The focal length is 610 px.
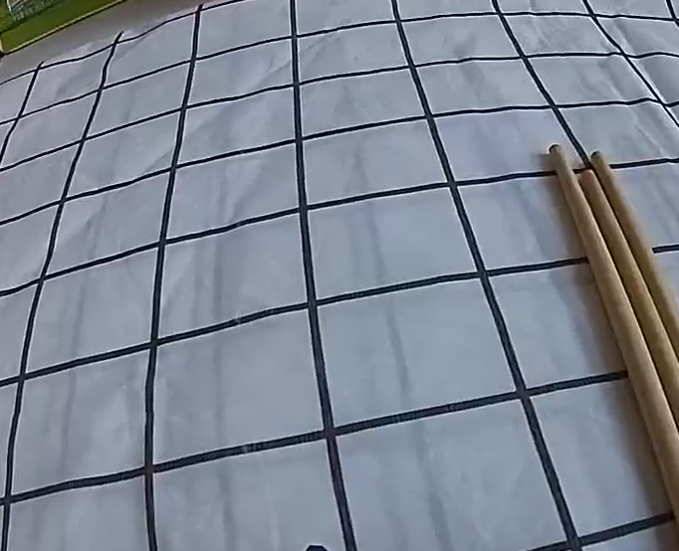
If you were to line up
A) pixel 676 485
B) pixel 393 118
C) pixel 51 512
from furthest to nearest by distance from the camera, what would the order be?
pixel 393 118, pixel 51 512, pixel 676 485

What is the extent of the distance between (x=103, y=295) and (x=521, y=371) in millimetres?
128

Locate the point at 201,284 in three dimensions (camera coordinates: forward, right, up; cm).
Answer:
(17.9, -4.1, -0.2)

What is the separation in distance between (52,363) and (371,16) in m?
0.199

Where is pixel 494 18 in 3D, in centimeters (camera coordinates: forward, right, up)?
(26.2, 6.3, 12.3)

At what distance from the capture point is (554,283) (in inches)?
6.28

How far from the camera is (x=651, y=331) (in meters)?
0.142

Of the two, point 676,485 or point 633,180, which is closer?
point 676,485

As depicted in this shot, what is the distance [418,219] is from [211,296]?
0.065 meters

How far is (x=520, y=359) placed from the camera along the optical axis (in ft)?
0.476

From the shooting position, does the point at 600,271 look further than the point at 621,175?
No

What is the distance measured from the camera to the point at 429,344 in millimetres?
152

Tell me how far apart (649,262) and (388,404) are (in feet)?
0.277

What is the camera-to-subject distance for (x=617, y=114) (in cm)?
20.9

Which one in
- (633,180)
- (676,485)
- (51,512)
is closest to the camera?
(676,485)

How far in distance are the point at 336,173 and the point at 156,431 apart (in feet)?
0.327

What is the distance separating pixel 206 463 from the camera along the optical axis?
14.0 centimetres

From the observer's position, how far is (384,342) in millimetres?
155

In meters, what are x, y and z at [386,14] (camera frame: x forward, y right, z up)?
(0.270, 0.015, 0.123)

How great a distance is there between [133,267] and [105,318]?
0.066 ft

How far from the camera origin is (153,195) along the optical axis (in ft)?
0.695

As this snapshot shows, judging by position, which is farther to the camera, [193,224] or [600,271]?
[193,224]

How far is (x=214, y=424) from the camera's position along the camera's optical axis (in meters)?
0.147
